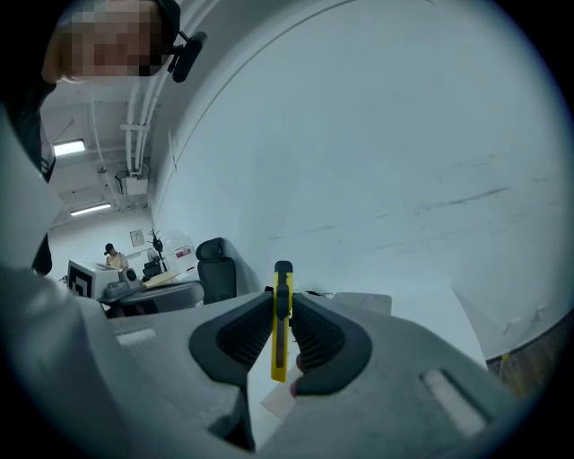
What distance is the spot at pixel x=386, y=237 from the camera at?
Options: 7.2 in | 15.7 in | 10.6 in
15.7 in
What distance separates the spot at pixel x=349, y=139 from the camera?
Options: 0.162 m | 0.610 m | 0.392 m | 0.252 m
0.392 m
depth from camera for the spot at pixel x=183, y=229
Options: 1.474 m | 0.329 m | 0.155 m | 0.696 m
1.474 m
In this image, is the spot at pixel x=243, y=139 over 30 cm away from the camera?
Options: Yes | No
Yes
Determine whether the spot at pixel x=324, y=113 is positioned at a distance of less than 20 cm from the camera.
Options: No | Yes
No
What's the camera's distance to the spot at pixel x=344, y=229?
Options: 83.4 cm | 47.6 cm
47.6 cm
